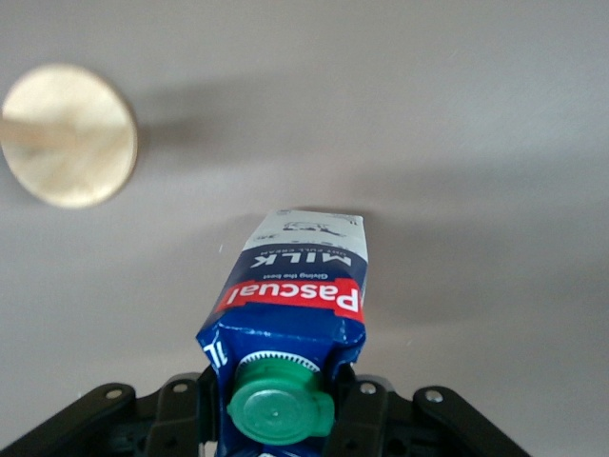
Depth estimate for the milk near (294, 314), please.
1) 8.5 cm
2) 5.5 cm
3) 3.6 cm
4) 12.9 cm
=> 4
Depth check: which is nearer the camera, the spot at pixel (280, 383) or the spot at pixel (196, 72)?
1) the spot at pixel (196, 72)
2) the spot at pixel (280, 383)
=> 2
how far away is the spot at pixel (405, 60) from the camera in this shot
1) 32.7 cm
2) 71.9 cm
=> 1
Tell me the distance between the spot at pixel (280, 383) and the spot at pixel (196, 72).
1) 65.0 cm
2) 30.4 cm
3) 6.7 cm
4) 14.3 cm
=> 2
